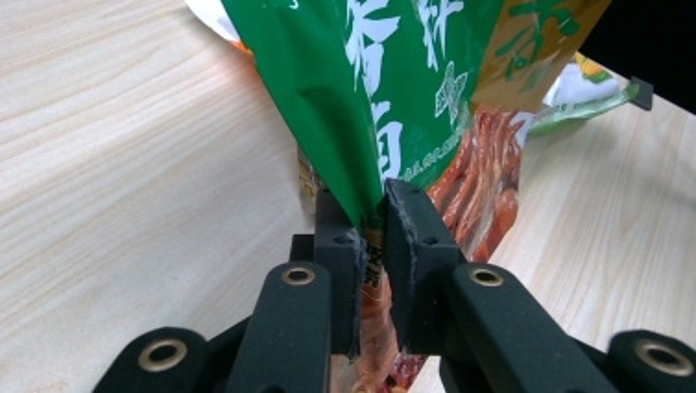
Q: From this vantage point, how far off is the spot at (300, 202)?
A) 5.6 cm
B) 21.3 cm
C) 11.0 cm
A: B) 21.3 cm
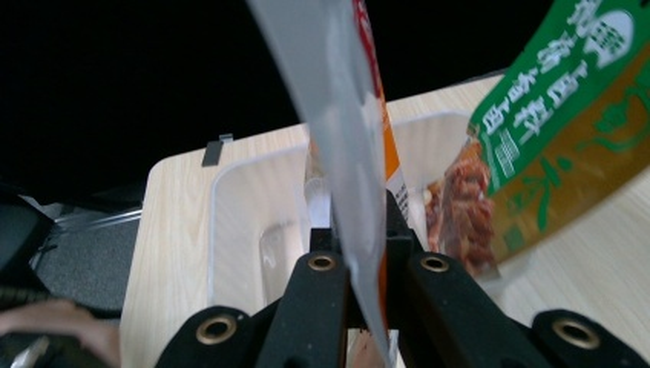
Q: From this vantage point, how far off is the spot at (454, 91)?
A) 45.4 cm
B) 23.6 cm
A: A) 45.4 cm
